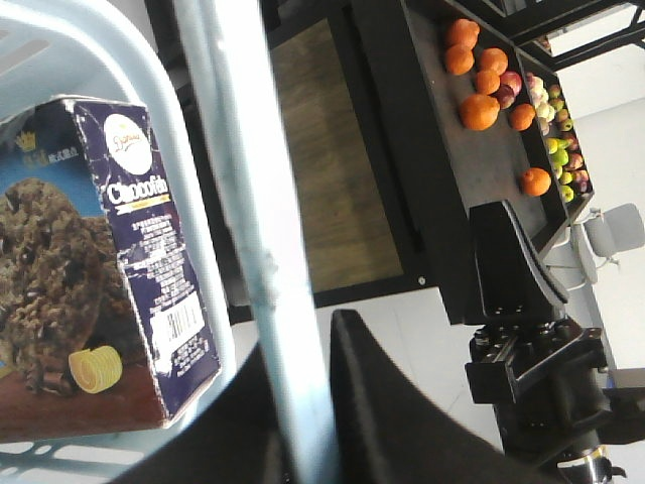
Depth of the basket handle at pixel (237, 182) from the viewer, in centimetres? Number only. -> 6.5
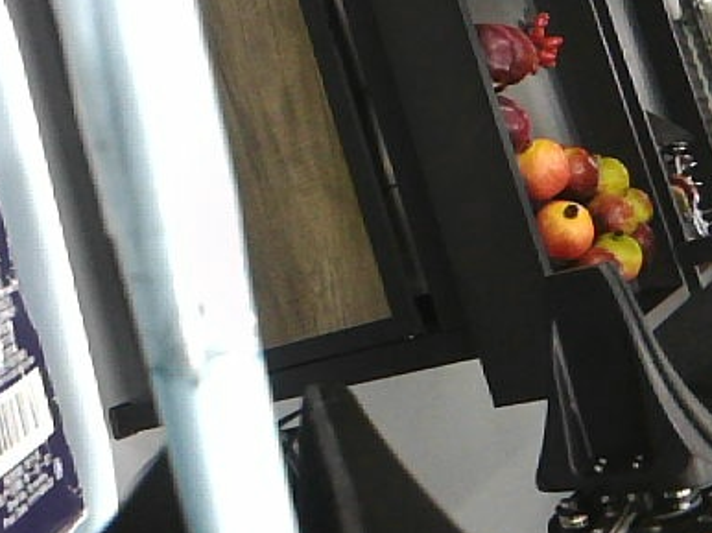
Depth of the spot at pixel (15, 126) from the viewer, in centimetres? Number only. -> 20.4
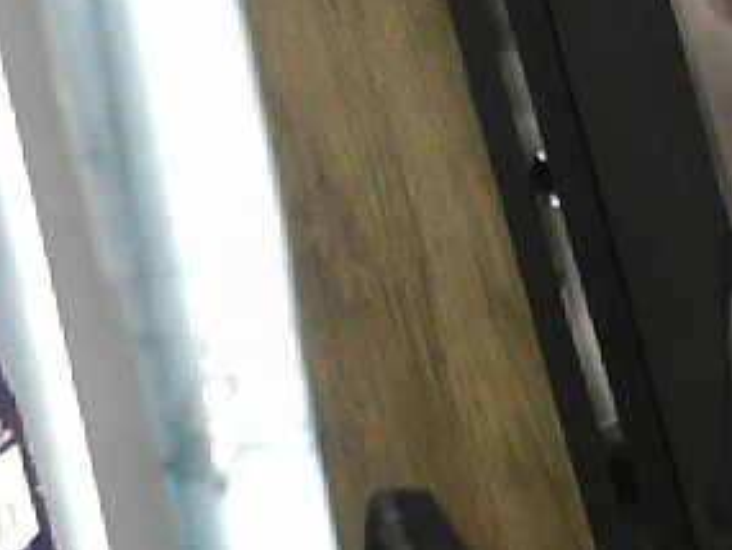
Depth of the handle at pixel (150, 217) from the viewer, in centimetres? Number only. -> 6.3
